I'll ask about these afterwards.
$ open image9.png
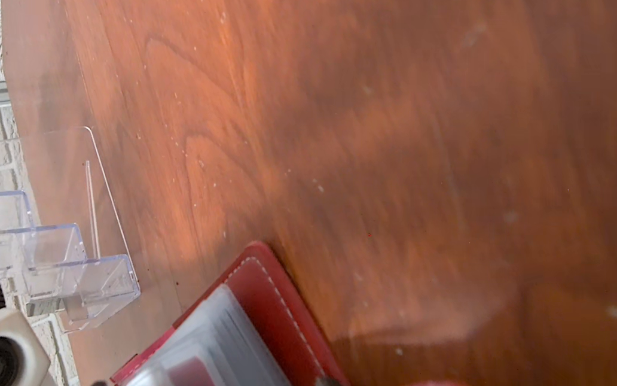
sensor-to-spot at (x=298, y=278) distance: 105 mm
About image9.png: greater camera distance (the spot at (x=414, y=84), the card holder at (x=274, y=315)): the card holder at (x=274, y=315)
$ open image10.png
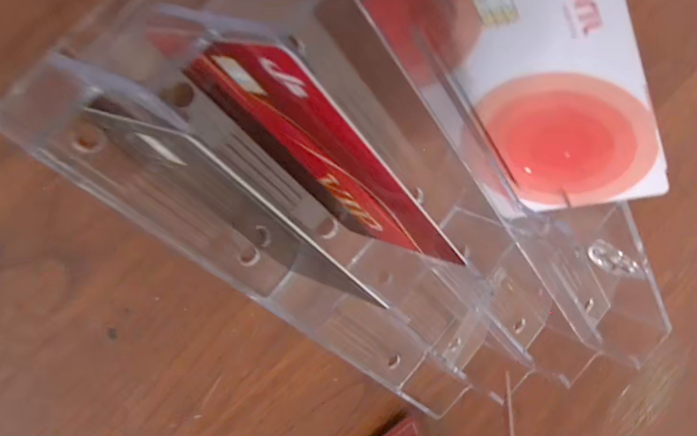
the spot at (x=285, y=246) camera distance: 239 mm
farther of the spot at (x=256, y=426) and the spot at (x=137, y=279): the spot at (x=256, y=426)
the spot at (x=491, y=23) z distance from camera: 132 mm
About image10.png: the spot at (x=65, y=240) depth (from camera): 205 mm
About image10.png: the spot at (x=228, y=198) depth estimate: 220 mm
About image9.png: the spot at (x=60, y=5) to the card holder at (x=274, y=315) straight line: 234 mm
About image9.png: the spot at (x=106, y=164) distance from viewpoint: 217 mm
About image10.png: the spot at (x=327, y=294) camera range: 261 mm
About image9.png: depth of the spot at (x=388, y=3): 70 mm
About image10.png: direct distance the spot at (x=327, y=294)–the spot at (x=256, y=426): 62 mm
